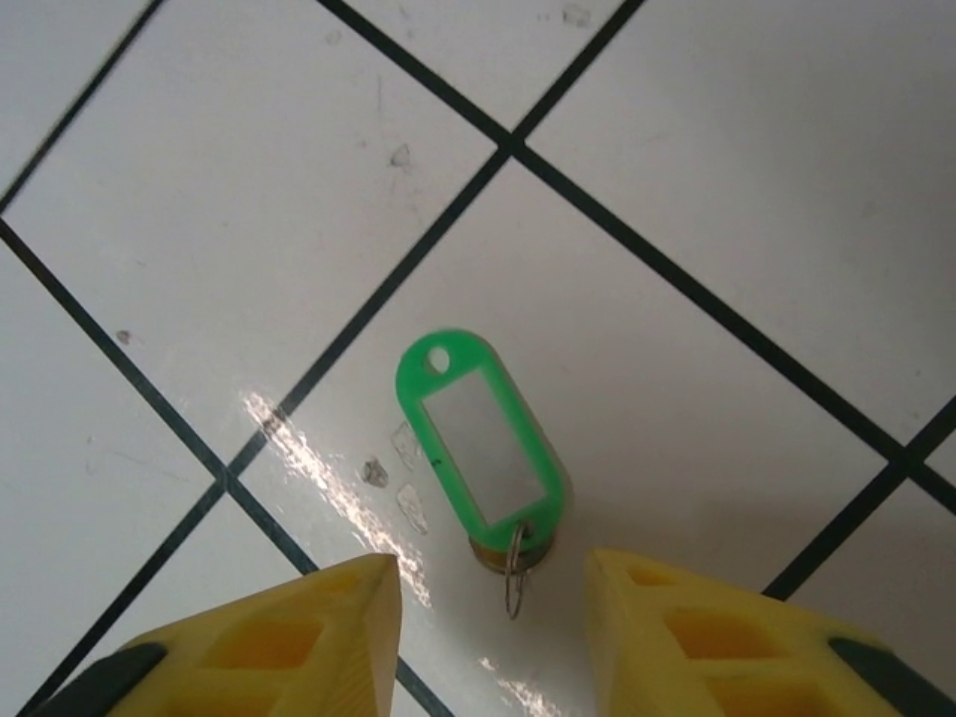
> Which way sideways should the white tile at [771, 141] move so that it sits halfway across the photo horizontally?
left
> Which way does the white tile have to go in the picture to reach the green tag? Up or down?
down
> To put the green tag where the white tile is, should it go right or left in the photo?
right
